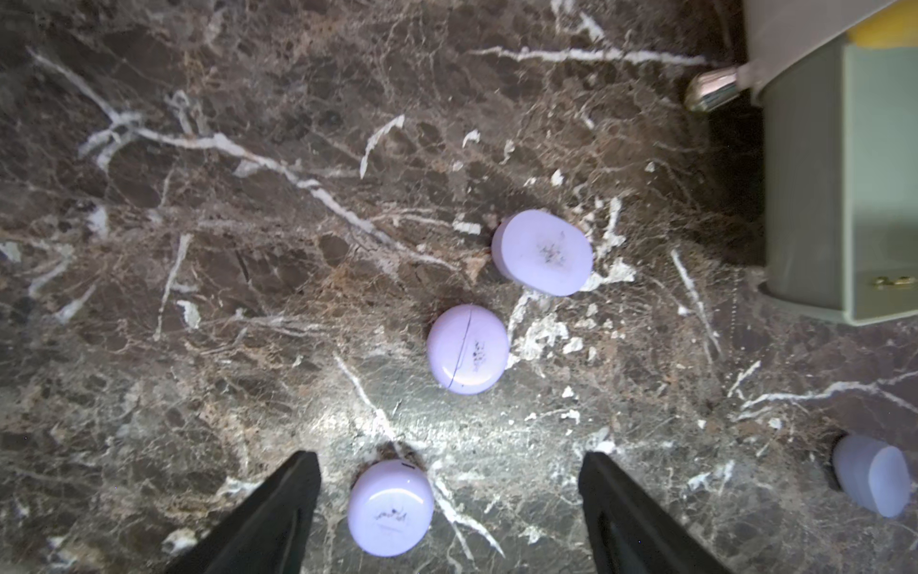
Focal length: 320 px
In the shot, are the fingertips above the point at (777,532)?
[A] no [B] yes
B
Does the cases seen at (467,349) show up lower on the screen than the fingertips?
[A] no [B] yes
A
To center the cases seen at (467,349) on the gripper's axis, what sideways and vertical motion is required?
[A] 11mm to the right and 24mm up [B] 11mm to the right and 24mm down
B
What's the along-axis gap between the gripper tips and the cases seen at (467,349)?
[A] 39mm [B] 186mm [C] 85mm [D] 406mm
C
